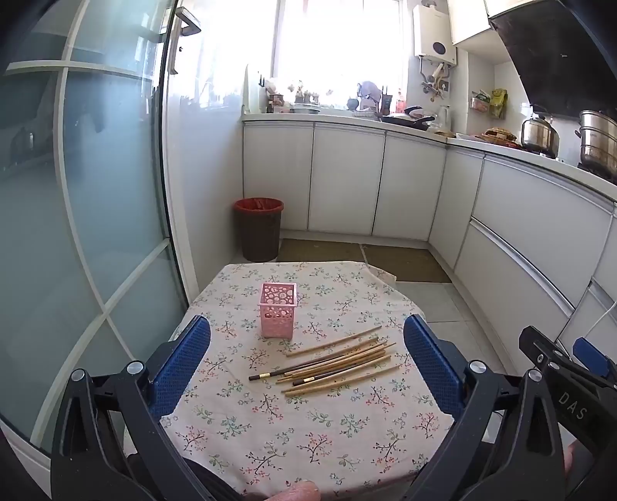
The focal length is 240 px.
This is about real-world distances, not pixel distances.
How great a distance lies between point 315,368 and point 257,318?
0.197m

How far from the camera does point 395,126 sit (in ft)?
3.721

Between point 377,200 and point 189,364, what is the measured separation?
140.0cm

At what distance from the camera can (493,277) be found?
30.81 inches

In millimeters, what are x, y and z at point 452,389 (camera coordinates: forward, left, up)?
(63, -51, -49)

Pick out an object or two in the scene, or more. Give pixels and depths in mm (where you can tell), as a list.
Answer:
- red liner (260, 205)
- glass door (76, 231)
- pink perforated holder (277, 315): 467 mm
- floral cloth (292, 435): 302 mm

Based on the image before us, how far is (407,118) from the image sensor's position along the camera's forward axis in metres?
1.244

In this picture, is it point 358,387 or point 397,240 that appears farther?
point 397,240

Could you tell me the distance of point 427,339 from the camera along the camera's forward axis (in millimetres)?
88

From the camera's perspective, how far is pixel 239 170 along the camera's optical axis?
125.8 centimetres

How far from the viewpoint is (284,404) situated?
0.357 meters

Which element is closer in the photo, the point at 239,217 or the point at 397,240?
the point at 239,217

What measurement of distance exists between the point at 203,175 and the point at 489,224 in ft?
4.024

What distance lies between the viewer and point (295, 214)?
143.3 centimetres

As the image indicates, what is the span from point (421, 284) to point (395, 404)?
0.933 metres

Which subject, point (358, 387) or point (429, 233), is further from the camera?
point (429, 233)

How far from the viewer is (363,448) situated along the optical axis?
0.916 feet

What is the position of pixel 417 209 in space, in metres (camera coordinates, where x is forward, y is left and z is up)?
(1.366, -0.682, 0.267)
